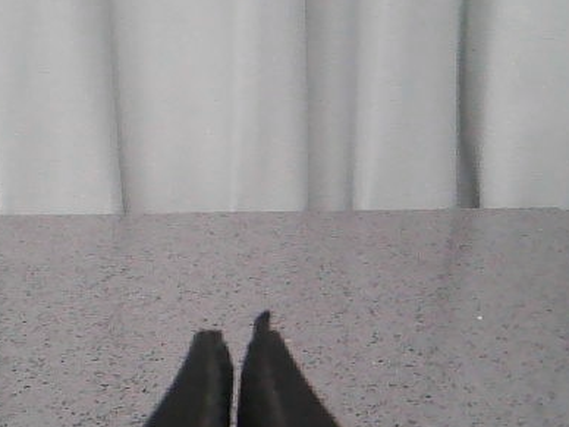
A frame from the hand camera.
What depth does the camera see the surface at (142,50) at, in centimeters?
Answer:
58.9 cm
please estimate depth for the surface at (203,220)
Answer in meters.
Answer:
0.589 m
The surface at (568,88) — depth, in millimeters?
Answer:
616 mm
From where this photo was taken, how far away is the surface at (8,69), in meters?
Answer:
0.548 m
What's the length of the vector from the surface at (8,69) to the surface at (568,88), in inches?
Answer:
17.9 in
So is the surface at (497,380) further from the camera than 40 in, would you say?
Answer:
No
